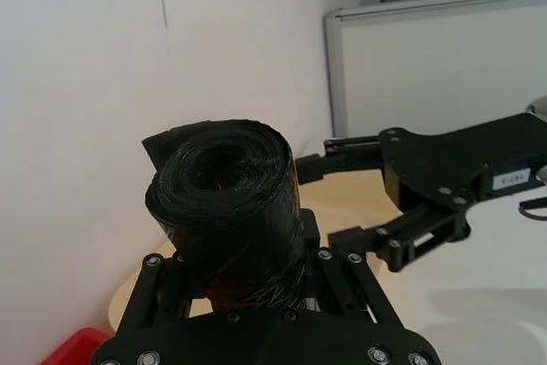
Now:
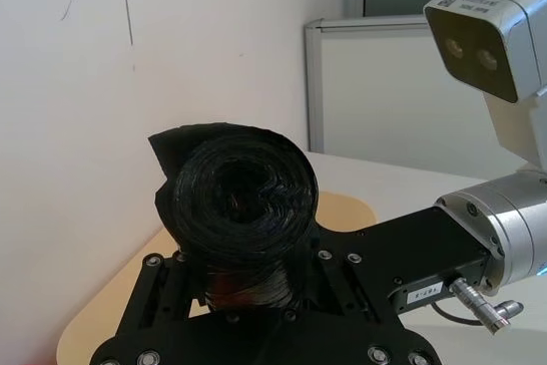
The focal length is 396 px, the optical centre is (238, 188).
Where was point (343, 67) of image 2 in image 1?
[363, 52]
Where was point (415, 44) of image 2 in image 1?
[433, 24]
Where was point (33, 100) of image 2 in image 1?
[84, 78]
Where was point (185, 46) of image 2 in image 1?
[214, 33]
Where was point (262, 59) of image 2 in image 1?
[285, 47]
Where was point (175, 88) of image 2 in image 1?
[206, 72]
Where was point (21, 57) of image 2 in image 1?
[74, 39]
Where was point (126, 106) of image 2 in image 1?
[163, 87]
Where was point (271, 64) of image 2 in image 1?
[294, 52]
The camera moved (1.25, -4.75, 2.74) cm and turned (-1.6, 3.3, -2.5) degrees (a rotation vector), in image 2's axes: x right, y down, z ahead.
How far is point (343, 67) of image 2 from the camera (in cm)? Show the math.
Match in image 1: (363, 52)
Lens distortion: small
Without the rotation = (363, 52) rotated by (1.6, -3.3, 2.5) degrees = (345, 47)
Disparity in y = 47 - 67 = -20 px
Pixels from centre = 47 - 188 = -141 px
Depth = (focal length * move down - pixels from centre * move ahead) / disparity = (396 * (-4.75) - (-141) * 2.74) / (-20) = (-1881 - (-386.34)) / (-20) = -1494.66 / (-20) = 74.7 cm
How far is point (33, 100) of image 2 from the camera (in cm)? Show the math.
Match in image 1: (84, 78)
Lens distortion: small
Without the rotation = (84, 78) rotated by (1.6, -3.3, 2.5) degrees = (61, 56)
Disparity in y = 56 - 100 = -44 px
Pixels from centre = 56 - 188 = -132 px
Depth = (focal length * move down - pixels from centre * move ahead) / disparity = (396 * (-4.75) - (-132) * 2.74) / (-44) = (-1881 - (-361.68)) / (-44) = -1519.32 / (-44) = 34.5 cm
